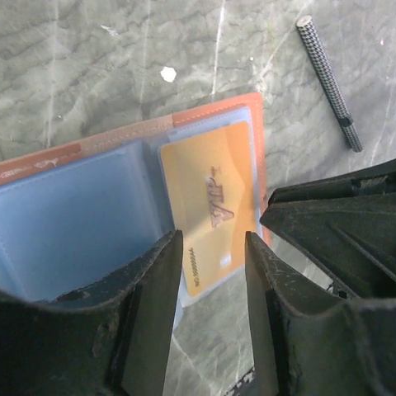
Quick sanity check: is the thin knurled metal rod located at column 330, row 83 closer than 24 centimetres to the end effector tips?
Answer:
Yes
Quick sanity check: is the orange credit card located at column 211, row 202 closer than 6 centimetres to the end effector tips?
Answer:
Yes
